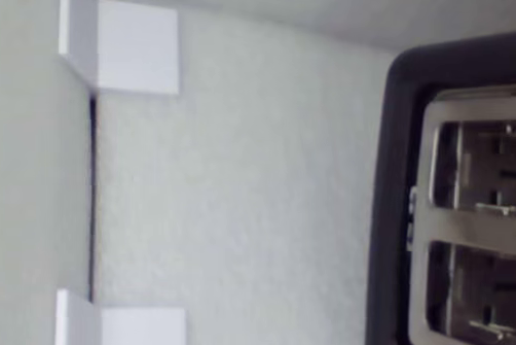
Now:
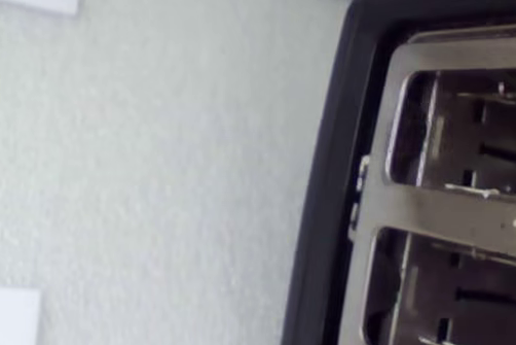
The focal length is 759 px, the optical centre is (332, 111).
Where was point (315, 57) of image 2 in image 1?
[363, 101]
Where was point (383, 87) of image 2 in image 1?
[421, 134]
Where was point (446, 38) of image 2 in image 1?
[463, 94]
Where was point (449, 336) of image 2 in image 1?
[493, 318]
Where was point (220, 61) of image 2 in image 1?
[289, 115]
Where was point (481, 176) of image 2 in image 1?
[504, 195]
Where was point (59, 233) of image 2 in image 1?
[189, 264]
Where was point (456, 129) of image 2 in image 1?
[481, 160]
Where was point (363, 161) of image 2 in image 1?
[412, 190]
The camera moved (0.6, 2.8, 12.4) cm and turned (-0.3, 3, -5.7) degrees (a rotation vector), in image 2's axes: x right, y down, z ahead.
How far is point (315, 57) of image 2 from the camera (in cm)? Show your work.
Same point in image 1: (363, 101)
Lens distortion: small
Without the rotation = (363, 101) rotated by (0.3, -3, 5.7) degrees = (324, 98)
Disparity in y = 98 − 57 = 41 px
Pixels from centre = 98 − 111 = -13 px
Depth = (focal length × move down − pixels from centre × move ahead) / disparity = (759 × 2.8 − (-13) × 12.4) / 41 = (2125.2 − (-161.2)) / 41 = 2286.4 / 41 = 55.8 cm
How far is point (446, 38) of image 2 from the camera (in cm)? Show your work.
Same point in image 1: (463, 94)
Lens distortion: small
Without the rotation = (463, 94) rotated by (0.3, -3, 5.7) degrees = (424, 101)
Disparity in y = 101 − 38 = 63 px
Pixels from centre = 101 − 111 = -10 px
Depth = (focal length × move down − pixels from centre × move ahead) / disparity = (759 × 2.8 − (-10) × 12.4) / 63 = (2125.2 − (-124)) / 63 = 2249.2 / 63 = 35.7 cm
